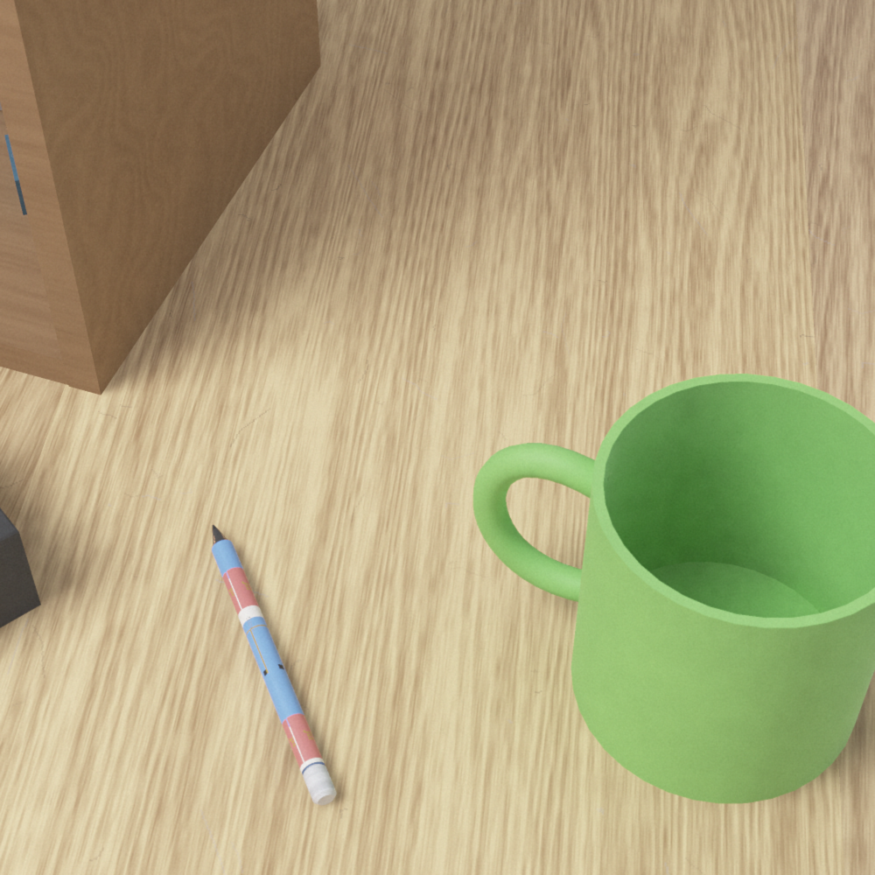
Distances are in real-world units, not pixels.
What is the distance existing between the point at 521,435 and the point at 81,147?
0.173m

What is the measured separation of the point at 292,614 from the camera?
514 millimetres

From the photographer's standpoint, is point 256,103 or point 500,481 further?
point 256,103

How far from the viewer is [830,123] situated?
2.220 ft

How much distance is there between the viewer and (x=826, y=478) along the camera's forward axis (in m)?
0.475

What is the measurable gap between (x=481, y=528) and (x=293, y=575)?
0.071 m

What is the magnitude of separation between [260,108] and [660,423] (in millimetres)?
258

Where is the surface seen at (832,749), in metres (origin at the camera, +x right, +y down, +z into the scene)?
(0.112, 0.089, 0.470)

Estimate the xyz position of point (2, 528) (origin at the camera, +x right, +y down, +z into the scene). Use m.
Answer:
(-0.128, 0.027, 0.487)

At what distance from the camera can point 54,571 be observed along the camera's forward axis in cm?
52.5

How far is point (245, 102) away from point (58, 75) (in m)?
0.150

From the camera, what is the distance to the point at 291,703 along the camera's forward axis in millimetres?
485

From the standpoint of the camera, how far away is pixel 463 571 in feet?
1.723

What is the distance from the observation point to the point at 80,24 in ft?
1.621

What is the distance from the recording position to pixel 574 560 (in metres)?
0.528

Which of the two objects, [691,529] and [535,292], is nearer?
[691,529]

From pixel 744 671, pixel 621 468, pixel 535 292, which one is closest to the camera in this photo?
pixel 744 671
